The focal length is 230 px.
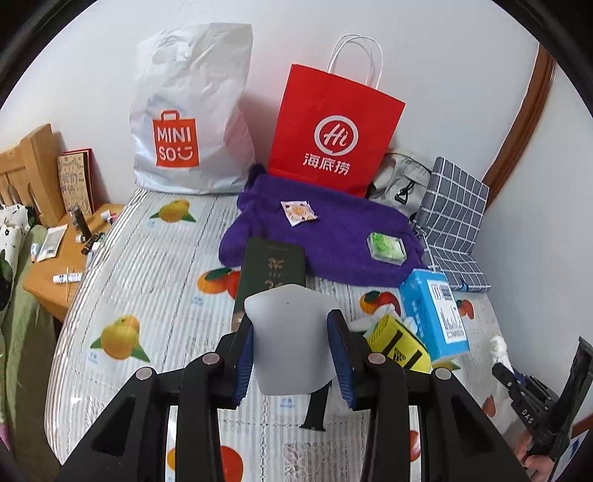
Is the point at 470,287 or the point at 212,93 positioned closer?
the point at 212,93

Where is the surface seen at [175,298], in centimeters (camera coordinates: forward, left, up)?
(27.6, 15.9, -5.5)

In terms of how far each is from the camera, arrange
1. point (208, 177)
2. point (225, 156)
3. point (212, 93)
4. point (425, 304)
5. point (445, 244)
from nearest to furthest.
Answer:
point (212, 93) < point (425, 304) < point (225, 156) < point (208, 177) < point (445, 244)

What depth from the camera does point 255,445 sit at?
0.186 meters

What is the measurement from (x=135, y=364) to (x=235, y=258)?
0.664 ft

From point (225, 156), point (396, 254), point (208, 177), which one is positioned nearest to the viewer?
point (225, 156)

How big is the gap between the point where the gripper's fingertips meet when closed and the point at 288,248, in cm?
17.4

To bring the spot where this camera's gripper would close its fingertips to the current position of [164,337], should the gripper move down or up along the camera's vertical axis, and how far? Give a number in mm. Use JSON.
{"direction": "down", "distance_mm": 65}

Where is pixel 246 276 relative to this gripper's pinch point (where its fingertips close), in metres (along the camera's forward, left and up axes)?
(0.127, 0.053, 0.014)

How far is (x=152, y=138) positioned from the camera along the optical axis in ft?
0.974

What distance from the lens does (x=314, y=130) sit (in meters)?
0.381

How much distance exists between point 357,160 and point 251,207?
24.2cm

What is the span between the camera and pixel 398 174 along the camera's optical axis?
1.529 ft

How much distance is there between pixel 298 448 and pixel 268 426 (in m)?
0.046

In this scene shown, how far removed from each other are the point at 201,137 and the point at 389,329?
386mm

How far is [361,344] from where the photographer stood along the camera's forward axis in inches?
3.32

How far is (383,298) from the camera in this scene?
36.7 cm

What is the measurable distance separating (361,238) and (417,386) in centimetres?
40.3

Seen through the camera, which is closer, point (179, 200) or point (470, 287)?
point (179, 200)

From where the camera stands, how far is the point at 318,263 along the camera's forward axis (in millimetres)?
338

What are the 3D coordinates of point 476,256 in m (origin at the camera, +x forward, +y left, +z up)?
(0.635, -0.669, 0.007)

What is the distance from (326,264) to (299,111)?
0.911 feet

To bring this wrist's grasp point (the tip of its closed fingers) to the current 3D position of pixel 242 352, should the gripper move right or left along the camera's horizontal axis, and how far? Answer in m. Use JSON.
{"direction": "left", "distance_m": 0.020}

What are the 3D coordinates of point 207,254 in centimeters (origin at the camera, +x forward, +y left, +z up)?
(33.5, 13.2, 0.5)

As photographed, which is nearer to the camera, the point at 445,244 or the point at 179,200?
the point at 179,200

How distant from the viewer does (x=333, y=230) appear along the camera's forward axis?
1.440 feet

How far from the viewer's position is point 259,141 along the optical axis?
1.591 feet
